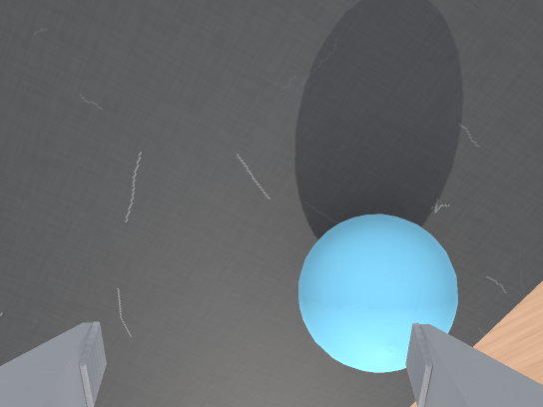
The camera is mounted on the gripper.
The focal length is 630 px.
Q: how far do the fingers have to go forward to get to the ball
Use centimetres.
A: 5.0 centimetres
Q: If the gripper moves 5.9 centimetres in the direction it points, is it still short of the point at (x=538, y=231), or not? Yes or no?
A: yes
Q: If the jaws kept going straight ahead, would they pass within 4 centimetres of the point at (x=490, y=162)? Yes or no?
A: no
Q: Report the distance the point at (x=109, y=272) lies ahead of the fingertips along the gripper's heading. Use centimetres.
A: 9.9 centimetres
